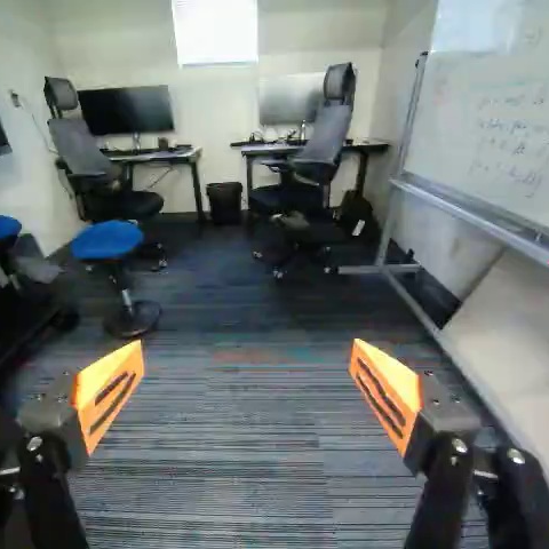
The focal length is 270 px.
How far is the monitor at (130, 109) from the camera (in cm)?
251.0
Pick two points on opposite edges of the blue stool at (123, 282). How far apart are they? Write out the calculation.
Actual size ≈ 60.9 cm
Edge pixels: (98, 223), (145, 331)
Apparent size = √((145 − 98)² + (331 − 223)²) = 118 px
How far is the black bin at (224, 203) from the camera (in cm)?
287.4
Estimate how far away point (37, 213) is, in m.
2.23
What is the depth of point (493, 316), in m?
1.10
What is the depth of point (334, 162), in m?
1.59
